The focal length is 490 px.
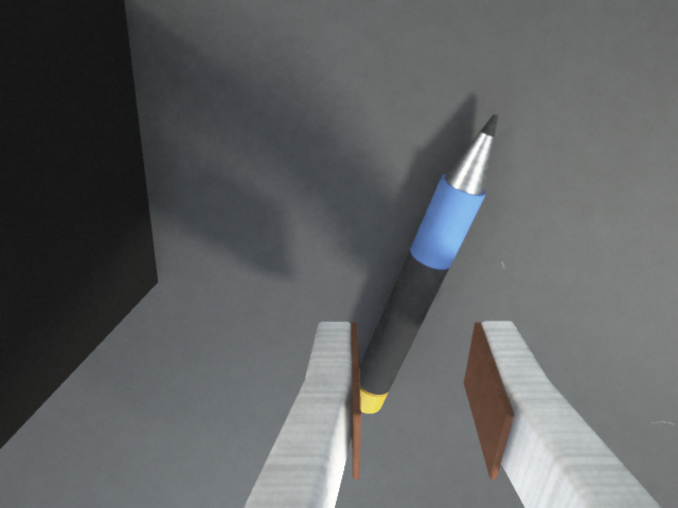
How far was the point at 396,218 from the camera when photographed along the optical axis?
0.412 feet

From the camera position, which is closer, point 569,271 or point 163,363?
point 569,271

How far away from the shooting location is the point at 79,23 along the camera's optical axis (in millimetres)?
97

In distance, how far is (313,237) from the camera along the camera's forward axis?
5.20 inches

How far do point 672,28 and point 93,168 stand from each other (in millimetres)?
125

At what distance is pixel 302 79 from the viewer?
0.371 ft

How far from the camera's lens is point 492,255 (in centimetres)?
12.6

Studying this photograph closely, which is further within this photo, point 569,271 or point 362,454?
point 362,454

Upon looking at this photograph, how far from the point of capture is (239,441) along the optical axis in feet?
0.576

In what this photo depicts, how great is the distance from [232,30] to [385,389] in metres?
0.102

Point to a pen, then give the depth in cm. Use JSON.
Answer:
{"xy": [425, 268], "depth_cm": 11.9}

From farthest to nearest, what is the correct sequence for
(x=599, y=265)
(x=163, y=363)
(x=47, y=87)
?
(x=163, y=363), (x=599, y=265), (x=47, y=87)

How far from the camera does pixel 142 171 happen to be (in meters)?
0.129

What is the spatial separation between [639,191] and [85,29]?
126mm

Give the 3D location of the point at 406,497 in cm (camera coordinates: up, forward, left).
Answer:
(-8.8, 17.5, -2.4)

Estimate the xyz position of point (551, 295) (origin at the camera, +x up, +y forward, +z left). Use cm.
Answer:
(-1.1, 12.9, -5.6)

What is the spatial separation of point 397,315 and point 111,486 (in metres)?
0.155

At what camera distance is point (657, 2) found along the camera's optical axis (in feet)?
0.313
